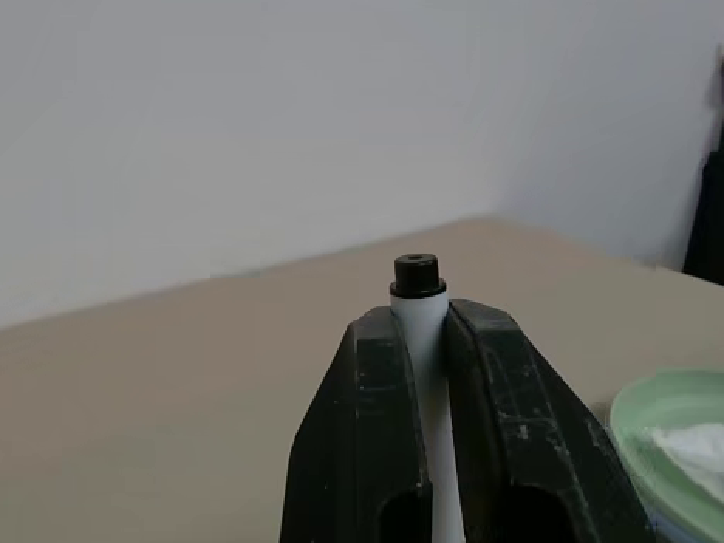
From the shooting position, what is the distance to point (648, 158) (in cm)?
94.1

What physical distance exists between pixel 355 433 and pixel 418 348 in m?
0.032

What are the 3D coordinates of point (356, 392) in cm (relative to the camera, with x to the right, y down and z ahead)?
(-0.1, 1.4, 7.1)

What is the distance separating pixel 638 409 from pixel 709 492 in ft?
0.237

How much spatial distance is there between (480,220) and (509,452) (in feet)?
2.384

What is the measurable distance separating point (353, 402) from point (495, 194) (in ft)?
2.506

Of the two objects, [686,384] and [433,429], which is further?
[686,384]

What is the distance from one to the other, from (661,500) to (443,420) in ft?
0.882

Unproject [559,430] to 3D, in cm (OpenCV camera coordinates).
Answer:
(2.2, 1.7, 6.7)

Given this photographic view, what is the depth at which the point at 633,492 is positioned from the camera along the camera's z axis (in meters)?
0.064

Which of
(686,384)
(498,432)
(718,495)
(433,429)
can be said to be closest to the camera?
(498,432)

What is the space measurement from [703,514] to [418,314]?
0.286m

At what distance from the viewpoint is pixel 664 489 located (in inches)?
12.50

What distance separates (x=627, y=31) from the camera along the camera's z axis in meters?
0.825

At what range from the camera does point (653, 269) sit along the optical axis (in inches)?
25.35

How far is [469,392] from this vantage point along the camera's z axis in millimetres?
77

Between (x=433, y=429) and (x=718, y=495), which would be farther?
(x=718, y=495)

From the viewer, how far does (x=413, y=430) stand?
0.216 feet

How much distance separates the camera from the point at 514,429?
66 mm

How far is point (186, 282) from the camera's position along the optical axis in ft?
1.956

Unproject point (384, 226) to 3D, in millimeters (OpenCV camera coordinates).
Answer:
(27, -53, 723)

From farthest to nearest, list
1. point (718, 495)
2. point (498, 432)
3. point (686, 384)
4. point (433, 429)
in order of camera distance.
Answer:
1. point (686, 384)
2. point (718, 495)
3. point (433, 429)
4. point (498, 432)

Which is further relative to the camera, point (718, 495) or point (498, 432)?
point (718, 495)
